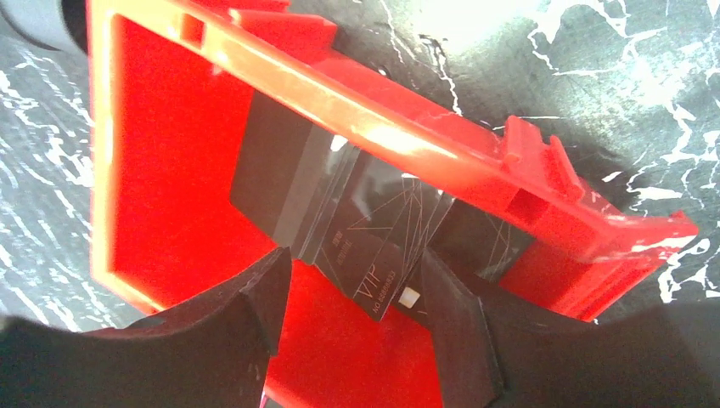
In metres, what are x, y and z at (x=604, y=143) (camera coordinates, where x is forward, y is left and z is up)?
(0.135, -0.090, 0.024)

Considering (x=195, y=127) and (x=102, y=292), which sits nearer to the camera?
(x=195, y=127)

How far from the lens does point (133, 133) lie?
0.430 feet

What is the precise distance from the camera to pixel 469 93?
145 mm

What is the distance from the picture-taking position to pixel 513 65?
136mm

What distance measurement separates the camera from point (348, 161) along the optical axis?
157 millimetres

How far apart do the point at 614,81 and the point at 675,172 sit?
0.132ft

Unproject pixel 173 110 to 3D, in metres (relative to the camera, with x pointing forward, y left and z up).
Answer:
(0.141, 0.072, 0.038)

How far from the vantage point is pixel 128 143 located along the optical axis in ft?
0.430

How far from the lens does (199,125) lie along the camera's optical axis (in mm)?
156

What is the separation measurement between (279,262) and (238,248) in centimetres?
6.4

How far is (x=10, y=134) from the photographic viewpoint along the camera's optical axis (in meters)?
0.268

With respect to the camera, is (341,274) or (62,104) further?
(62,104)

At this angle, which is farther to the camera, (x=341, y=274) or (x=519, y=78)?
(x=341, y=274)

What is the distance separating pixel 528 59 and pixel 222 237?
0.512 feet

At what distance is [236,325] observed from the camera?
3.29 inches

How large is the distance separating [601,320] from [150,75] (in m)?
0.207

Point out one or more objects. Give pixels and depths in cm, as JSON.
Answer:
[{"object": "credit cards", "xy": [292, 182], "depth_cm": 17.9}]
